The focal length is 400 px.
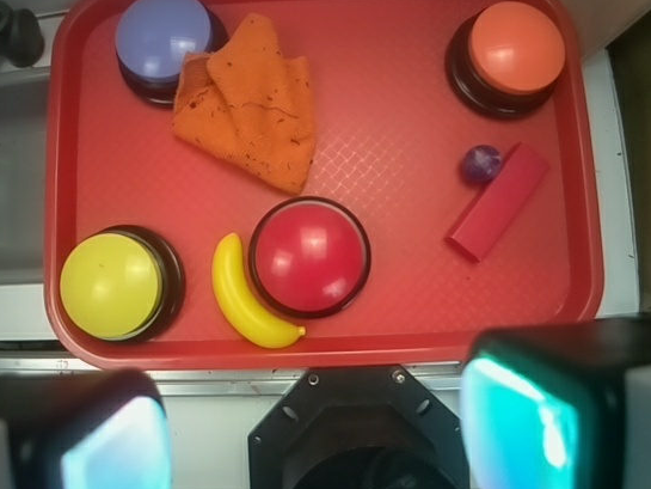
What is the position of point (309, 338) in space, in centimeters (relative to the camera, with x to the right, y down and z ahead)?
(-1.1, 6.8, 28.5)

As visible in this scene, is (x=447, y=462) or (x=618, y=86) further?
(x=618, y=86)

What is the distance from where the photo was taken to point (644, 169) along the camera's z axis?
11.53 inches

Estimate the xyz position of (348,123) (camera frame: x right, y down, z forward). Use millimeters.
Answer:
(17, -91, 297)

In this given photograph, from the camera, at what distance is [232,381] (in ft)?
0.93

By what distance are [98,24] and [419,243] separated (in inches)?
12.12

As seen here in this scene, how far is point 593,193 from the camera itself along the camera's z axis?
282mm

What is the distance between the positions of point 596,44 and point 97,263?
388mm

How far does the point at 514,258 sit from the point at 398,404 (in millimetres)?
136

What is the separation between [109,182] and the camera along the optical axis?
29.1 centimetres

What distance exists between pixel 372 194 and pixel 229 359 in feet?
0.51

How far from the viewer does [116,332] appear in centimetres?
25.5

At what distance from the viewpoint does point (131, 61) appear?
10.48 inches

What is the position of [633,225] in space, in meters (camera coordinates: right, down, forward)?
(0.243, -0.015, 0.299)

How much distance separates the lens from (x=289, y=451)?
10.00 inches

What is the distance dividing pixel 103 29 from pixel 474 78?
11.43 inches

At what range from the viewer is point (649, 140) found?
28.7 cm

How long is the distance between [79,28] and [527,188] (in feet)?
1.20

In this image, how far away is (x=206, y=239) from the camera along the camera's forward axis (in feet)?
0.95
